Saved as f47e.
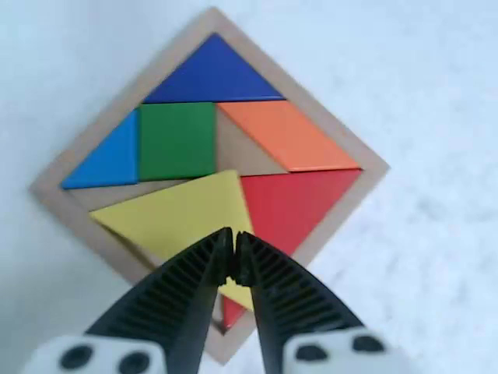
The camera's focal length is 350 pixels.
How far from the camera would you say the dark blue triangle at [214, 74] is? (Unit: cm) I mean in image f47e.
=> 17.0 cm
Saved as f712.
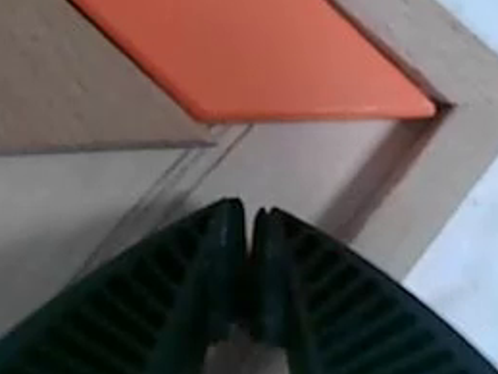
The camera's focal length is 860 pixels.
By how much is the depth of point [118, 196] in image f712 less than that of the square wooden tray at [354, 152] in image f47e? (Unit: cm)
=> 4.9 cm
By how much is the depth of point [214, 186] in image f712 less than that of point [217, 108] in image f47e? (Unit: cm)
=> 4.5 cm
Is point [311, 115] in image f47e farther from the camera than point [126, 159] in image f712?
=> Yes
